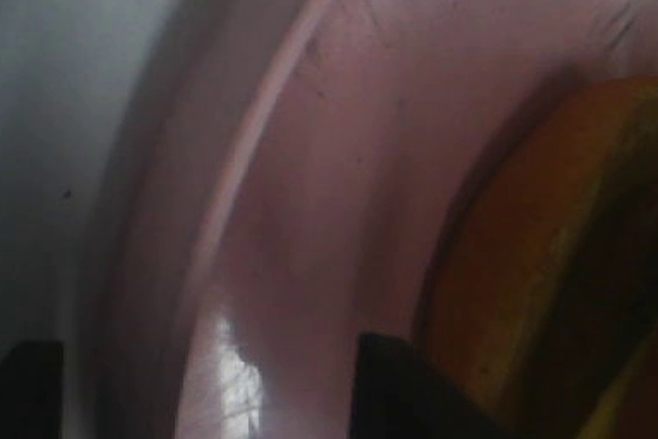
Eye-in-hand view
(1) Would the tool's pointing direction hit within 3.3 centimetres of the round pink plate seen at column 242, row 230?
Solution: Yes
(2) distance camera the round pink plate seen at column 242, row 230
Round it.
Solution: ~13 centimetres
